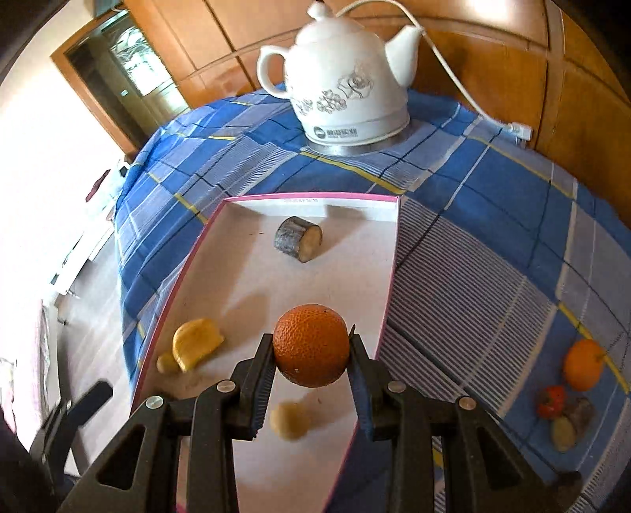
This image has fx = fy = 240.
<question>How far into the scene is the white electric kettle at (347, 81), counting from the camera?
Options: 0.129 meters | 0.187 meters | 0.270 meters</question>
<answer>0.187 meters</answer>
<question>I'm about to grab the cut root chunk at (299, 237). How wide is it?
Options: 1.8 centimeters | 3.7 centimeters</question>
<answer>3.7 centimeters</answer>
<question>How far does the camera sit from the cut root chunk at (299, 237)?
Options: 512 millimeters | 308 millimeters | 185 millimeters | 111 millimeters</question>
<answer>185 millimeters</answer>
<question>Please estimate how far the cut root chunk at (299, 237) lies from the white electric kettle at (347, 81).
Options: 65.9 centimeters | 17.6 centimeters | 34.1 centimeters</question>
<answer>17.6 centimeters</answer>
